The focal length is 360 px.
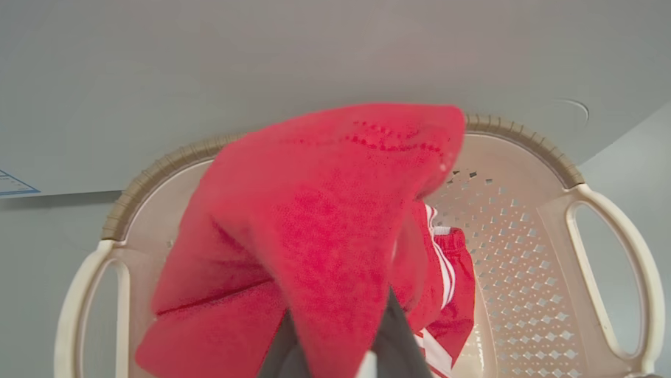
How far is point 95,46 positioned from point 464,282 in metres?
0.265

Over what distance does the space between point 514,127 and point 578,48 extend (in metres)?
0.056

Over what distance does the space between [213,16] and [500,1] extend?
13.3 centimetres

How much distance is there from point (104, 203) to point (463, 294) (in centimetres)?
31.2

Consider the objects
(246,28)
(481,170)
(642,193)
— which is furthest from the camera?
(642,193)

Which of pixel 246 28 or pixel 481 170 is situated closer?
pixel 246 28

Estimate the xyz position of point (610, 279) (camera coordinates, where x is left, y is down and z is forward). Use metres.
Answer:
(-0.262, 0.086, 0.329)

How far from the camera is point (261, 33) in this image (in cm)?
17.6

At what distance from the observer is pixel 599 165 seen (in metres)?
0.370

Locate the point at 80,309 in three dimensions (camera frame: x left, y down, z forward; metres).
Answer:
(0.115, 0.055, 0.161)

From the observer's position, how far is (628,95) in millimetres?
257

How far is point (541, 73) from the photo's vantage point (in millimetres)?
222

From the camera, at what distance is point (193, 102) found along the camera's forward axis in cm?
21.7

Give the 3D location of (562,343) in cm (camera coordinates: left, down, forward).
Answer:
(-13.6, 9.3, 20.9)

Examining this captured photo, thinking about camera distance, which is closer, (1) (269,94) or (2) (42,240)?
(1) (269,94)

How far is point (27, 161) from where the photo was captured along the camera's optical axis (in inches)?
10.22

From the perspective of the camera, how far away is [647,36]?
20.0cm

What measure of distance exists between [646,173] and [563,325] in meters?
0.273

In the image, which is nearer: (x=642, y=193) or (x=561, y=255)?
(x=561, y=255)

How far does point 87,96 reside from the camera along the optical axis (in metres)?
0.205

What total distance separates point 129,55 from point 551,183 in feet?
0.785

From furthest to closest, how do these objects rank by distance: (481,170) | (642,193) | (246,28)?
(642,193) → (481,170) → (246,28)

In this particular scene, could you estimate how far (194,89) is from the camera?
0.207 metres
